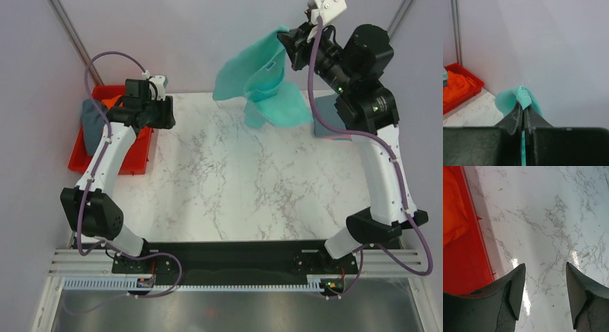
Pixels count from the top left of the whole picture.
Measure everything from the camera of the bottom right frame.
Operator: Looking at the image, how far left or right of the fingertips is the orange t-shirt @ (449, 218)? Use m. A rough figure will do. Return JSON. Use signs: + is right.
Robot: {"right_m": -0.22}
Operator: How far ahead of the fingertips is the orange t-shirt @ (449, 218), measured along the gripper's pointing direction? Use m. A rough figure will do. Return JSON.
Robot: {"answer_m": 0.17}
